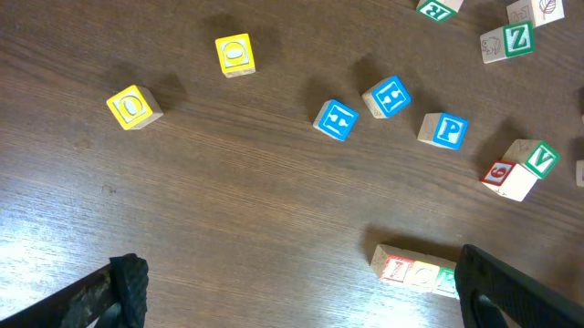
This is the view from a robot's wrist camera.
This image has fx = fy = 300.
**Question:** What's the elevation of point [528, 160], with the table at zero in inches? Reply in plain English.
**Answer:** Point [528, 160] is 1.2 inches above the table.

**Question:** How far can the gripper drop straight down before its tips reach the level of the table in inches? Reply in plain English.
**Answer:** The tool tip's height over the table is 8.6 inches.

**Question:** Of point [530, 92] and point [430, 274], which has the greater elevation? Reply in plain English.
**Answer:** The one that's higher is point [430, 274].

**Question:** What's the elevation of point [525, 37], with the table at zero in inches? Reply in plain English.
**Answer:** Measured up from the table, point [525, 37] is at 1.2 inches.

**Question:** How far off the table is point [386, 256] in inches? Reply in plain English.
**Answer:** Relative to the table, the height of point [386, 256] is 1.0 inches.

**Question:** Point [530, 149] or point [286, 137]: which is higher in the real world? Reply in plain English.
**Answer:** Of point [530, 149] and point [286, 137], point [530, 149] is higher.

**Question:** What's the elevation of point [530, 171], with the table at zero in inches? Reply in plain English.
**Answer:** Measured up from the table, point [530, 171] is at 1.2 inches.

